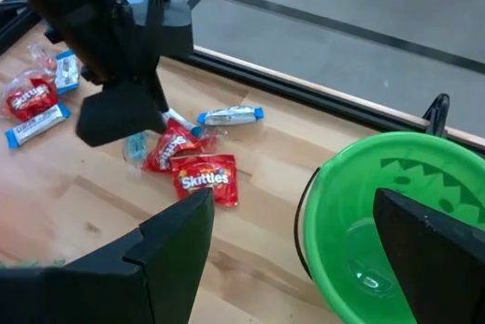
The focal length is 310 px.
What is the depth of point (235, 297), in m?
0.333
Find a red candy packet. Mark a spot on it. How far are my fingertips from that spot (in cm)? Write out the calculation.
Where the fingertips would meet: at (302, 205), depth ≈ 10.9 cm
Red candy packet: at (201, 170), depth ≈ 38.3 cm
Forward = object depth - fingertip depth = 38.3 - 10.9 = 27.4 cm
Right of the fingertips ≈ -10.1 cm
Down from the fingertips ≈ 0.3 cm
Total distance = sqrt(forward^2 + right^2 + down^2) = sqrt(27.4^2 + (-10.1)^2 + 0.3^2) = 29.2 cm
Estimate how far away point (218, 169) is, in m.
0.390
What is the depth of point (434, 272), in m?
0.074
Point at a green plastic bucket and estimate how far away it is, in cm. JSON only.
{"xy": [410, 163], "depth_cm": 28.0}
